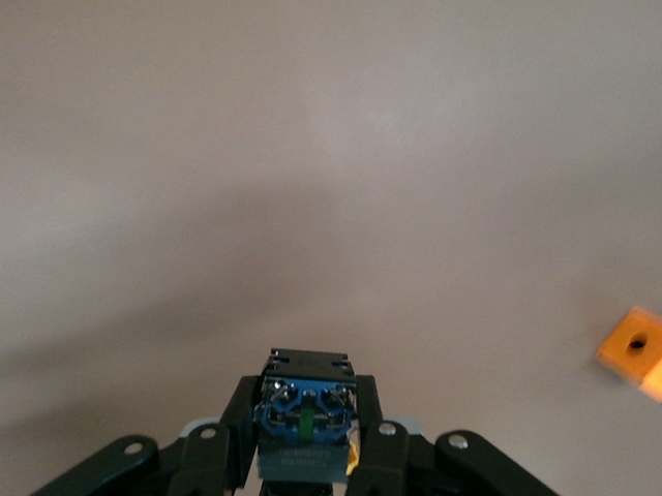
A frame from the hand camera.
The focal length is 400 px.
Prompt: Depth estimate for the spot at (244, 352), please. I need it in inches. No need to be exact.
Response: 19 in.

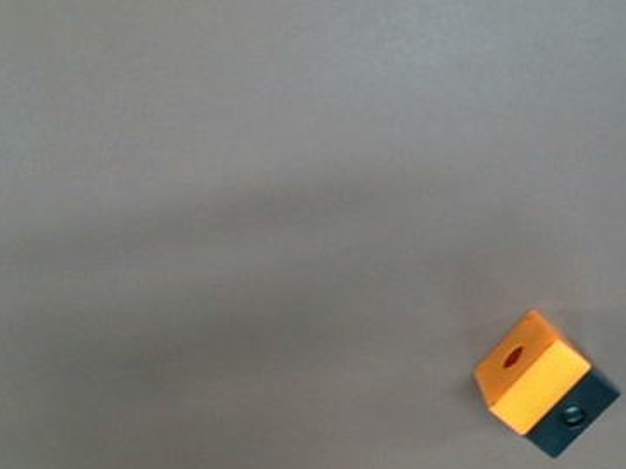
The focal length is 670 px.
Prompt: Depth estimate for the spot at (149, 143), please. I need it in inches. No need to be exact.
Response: 21 in.

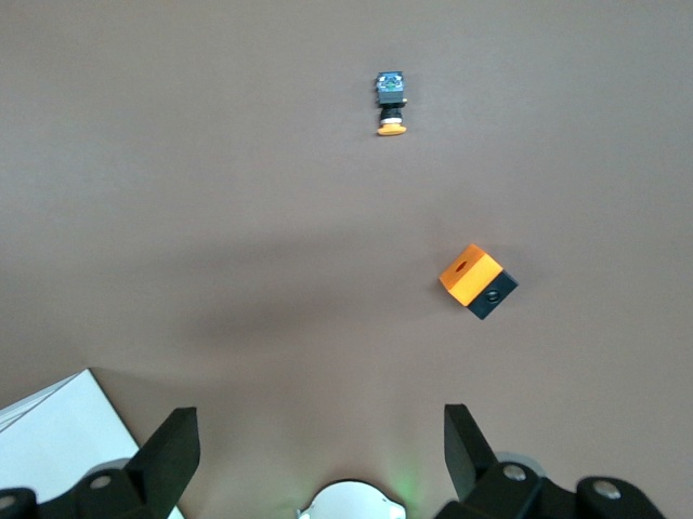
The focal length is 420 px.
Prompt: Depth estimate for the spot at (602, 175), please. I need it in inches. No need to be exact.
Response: 23 in.

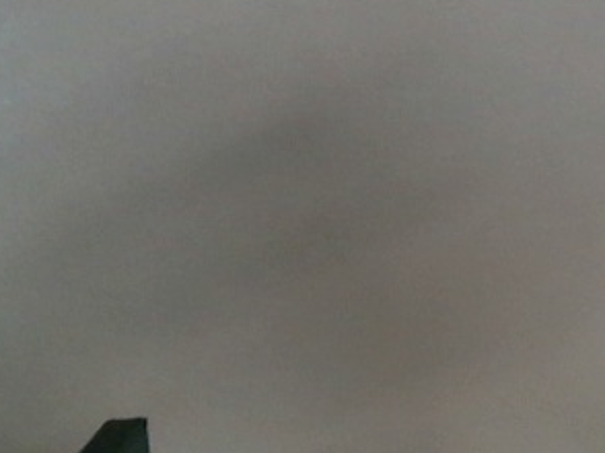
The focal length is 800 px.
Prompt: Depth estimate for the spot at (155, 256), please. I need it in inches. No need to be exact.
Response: 23 in.

